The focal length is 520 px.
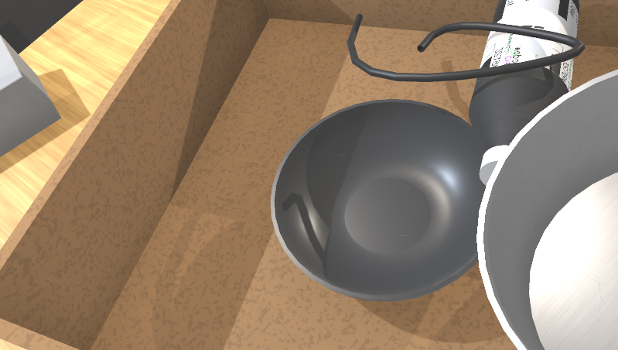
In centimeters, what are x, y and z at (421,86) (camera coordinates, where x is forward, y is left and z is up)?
(47.6, -10.3, 8.1)

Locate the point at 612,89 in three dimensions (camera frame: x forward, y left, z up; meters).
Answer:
(0.259, -0.150, 0.042)

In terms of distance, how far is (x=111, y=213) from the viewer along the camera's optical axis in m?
0.40

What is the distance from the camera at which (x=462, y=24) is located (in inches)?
15.17

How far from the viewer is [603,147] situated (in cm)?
29.6

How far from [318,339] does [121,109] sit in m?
0.22

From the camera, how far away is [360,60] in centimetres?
38.8

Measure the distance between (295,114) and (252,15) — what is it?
0.13m

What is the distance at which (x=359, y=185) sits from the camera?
0.43m

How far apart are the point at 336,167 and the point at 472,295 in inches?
5.74

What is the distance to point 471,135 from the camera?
0.39 m

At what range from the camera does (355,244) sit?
399mm

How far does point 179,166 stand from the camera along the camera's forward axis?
46.7 cm

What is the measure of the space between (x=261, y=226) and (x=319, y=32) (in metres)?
0.23

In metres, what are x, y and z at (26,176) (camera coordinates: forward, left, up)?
(0.521, 0.284, -0.002)

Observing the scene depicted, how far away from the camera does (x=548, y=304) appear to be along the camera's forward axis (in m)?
0.30

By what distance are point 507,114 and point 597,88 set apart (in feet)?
0.24

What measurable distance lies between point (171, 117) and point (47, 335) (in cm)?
19.2
